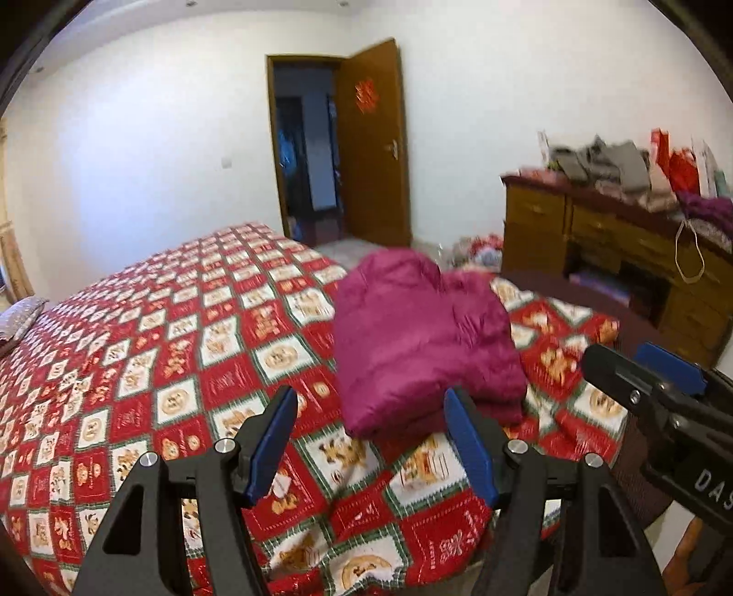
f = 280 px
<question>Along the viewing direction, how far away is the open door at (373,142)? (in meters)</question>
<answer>2.02 m</answer>
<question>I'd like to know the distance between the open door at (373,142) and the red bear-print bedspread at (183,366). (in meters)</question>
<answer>2.25 m</answer>
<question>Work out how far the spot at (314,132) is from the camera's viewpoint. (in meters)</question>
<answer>3.10 m</answer>
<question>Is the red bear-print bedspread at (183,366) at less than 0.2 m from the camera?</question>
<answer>no</answer>
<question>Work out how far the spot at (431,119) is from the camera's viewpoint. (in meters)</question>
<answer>1.54 m</answer>
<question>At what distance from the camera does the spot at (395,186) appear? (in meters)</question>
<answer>2.06 m</answer>
